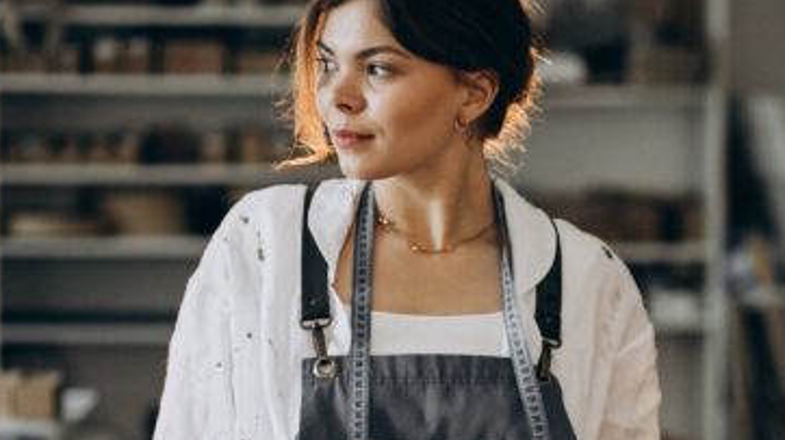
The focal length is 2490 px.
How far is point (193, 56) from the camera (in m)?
7.906
